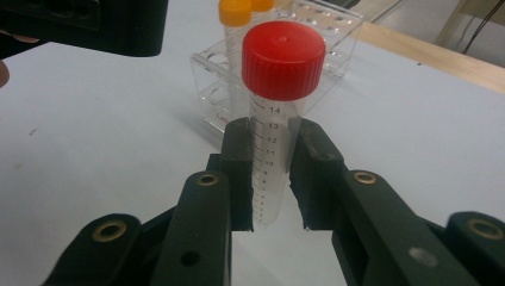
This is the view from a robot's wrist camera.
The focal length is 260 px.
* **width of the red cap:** 2 cm
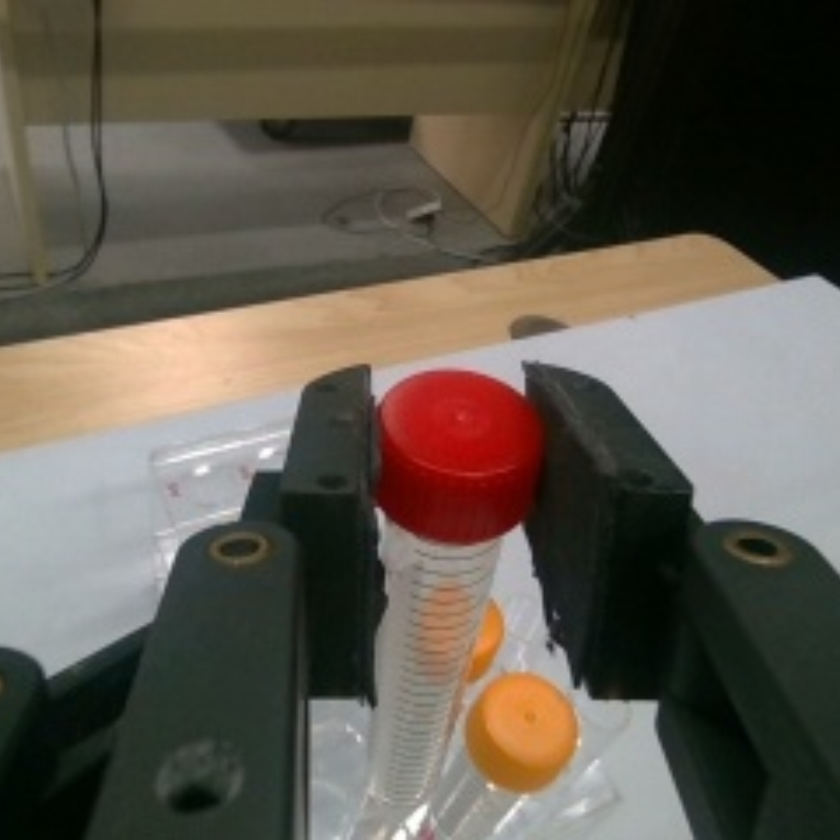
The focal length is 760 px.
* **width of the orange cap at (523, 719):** 2 cm
